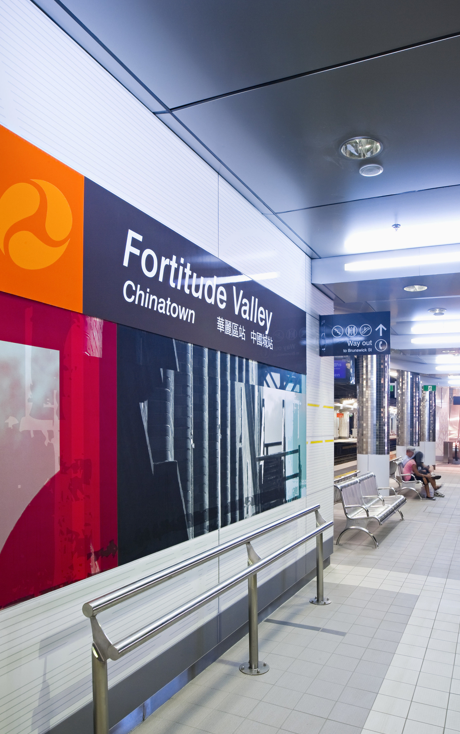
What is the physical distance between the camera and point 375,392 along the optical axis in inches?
460

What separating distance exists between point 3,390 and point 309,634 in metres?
3.11

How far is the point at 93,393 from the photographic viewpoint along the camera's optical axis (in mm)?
2579

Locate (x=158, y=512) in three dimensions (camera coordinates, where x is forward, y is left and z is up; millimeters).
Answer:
(3051, 396, -819)

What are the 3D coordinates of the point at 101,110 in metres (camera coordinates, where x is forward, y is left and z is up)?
(2.76, 0.64, 1.28)

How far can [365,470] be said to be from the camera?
10.9 m

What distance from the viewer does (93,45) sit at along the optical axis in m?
2.63

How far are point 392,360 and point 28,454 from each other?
13.9 m

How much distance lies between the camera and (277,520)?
14.1 feet

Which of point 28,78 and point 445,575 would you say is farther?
point 445,575

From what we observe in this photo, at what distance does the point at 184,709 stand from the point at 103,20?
11.5ft

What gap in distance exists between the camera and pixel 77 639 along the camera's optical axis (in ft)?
8.12

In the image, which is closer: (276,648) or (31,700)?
(31,700)

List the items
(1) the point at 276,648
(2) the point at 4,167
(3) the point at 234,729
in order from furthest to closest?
(1) the point at 276,648 > (3) the point at 234,729 > (2) the point at 4,167

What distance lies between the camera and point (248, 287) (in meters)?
4.30

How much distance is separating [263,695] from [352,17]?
11.6ft

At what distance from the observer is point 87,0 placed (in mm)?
2335

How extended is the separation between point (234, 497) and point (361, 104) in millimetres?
2686

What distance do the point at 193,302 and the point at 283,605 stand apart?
2.90 m

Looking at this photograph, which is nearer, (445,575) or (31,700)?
(31,700)

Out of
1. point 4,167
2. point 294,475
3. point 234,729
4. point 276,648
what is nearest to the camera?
point 4,167

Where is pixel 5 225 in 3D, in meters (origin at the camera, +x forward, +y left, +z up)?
(2.15, 0.86, 0.55)

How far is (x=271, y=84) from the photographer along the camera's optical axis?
9.22 ft
